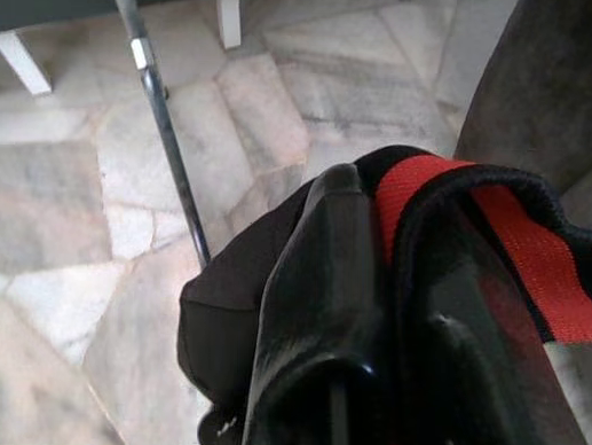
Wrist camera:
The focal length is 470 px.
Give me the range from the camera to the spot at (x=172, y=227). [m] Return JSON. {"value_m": 0.795}
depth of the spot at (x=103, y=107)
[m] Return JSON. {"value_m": 0.887}
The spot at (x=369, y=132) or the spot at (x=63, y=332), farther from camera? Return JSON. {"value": "spot at (x=369, y=132)"}
